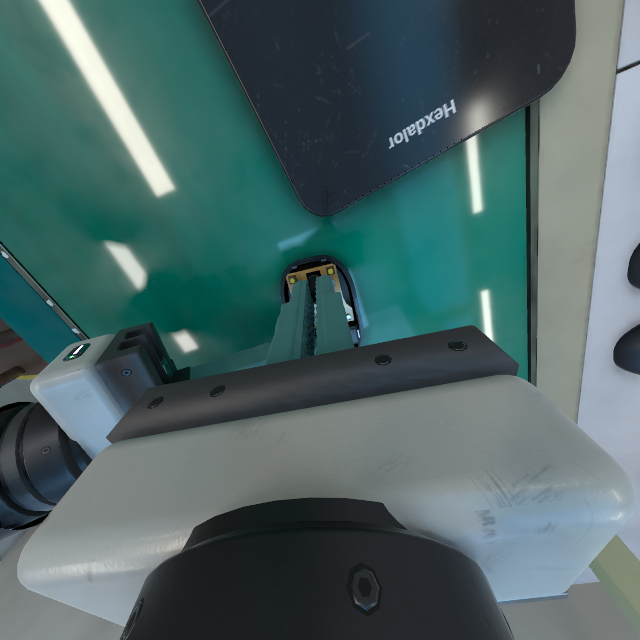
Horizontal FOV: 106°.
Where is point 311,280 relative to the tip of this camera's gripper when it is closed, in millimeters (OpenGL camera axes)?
(-3, 9, 3)

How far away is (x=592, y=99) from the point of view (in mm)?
149

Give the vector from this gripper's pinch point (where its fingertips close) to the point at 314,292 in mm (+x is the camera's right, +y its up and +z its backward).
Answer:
(0, 0, 5)

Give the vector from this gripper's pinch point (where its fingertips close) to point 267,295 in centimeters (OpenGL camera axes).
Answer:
(-4.3, 0.1, -2.8)

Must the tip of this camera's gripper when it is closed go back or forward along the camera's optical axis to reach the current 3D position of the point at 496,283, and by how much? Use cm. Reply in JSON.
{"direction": "forward", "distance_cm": 2.0}

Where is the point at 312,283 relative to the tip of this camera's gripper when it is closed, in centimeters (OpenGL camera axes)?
(-0.2, 0.6, 0.5)

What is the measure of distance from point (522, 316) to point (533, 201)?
9.7cm

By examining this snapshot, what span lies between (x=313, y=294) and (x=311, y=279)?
12 mm

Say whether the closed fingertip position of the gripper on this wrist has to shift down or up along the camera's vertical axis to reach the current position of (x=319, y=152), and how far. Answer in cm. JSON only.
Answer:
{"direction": "up", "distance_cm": 8.4}

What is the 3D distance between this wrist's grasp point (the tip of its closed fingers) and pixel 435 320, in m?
0.117

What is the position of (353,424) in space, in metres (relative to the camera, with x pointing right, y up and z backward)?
(0.007, -0.023, -0.052)

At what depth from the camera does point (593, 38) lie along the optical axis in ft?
0.450

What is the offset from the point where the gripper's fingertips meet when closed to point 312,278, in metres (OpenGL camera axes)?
(-0.002, 0.010, 0.002)

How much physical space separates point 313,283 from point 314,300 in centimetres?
1.3

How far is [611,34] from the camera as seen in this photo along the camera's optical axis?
136mm

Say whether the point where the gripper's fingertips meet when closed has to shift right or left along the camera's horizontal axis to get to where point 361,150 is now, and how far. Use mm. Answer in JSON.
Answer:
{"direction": "right", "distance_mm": 30}

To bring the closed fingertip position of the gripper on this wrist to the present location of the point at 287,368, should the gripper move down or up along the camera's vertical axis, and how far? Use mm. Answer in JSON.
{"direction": "down", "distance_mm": 36}

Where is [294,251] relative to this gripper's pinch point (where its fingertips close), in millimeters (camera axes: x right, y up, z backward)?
(-17, 35, -11)

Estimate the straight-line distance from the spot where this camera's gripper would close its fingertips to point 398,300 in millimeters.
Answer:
78

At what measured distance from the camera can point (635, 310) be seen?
209mm
